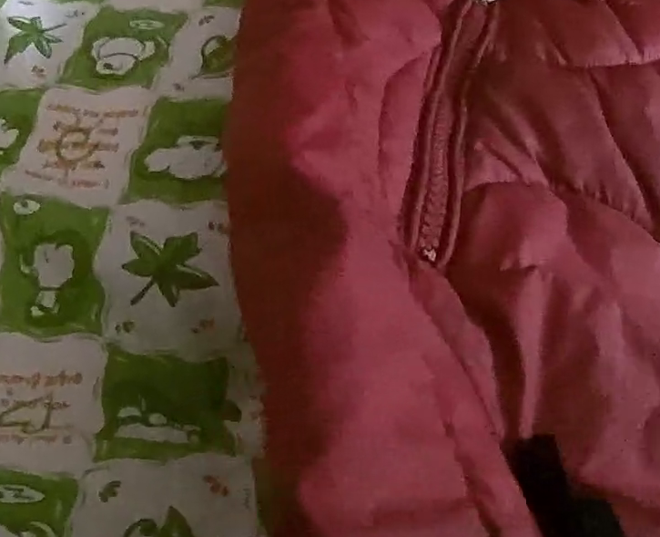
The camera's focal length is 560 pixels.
Point to the red quilted jacket. It may not be in the frame, in which case answer "not visible".
(x=567, y=182)

Say the depth of the point at (x=650, y=394). In inches, please. Just the number.
5.0

What depth does the camera see the point at (x=172, y=126) at? In inches, please. Just the number.
7.1

Find the green-and-white patterned bedspread and give the pixel. It may not be in the frame, in which case answer "not visible".
(x=48, y=219)

